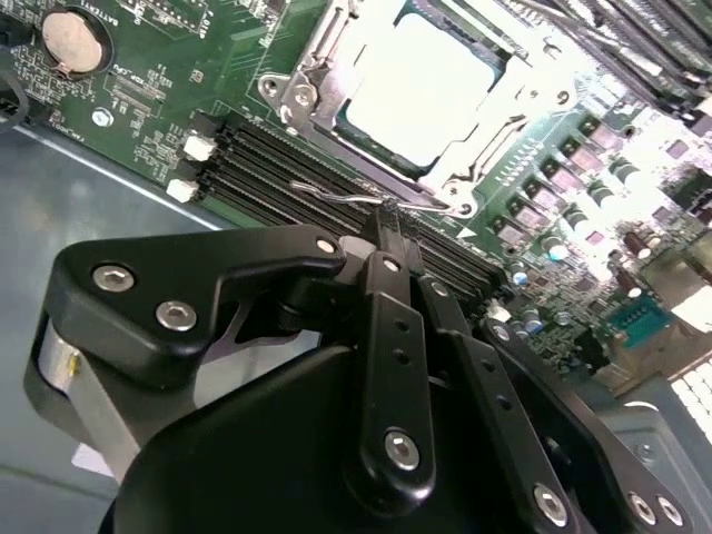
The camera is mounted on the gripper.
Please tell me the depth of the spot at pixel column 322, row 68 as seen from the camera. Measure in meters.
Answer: 0.156 m
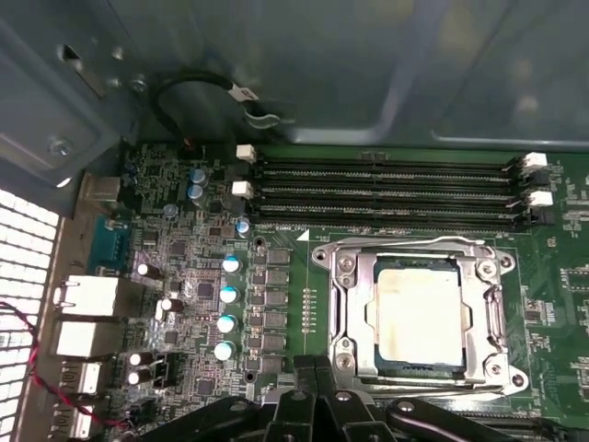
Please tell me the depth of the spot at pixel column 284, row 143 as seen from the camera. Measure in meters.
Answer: 0.206 m
